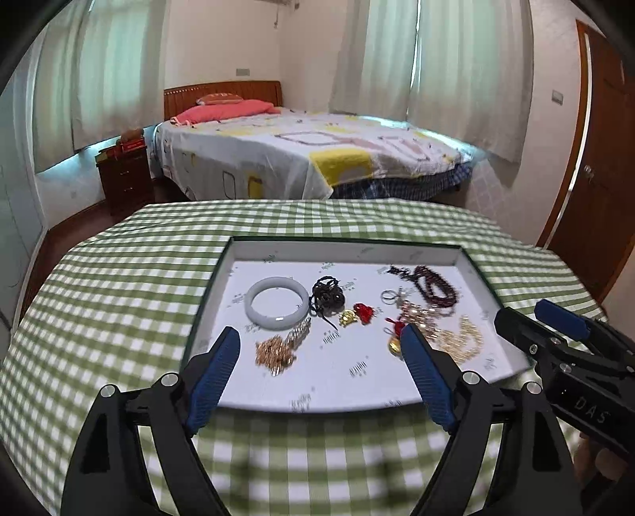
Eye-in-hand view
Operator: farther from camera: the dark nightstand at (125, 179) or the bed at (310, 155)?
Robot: The dark nightstand is further.
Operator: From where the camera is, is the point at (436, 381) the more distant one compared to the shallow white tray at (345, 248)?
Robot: No.
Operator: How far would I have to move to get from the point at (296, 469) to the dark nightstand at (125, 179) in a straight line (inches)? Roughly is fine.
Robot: They're about 85 inches apart.
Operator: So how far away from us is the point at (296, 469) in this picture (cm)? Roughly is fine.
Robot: The camera is 13 centimeters from the point at (296, 469).
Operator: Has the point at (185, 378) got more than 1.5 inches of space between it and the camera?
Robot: Yes.
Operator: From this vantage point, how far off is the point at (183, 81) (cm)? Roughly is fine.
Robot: It's about 152 centimeters away.
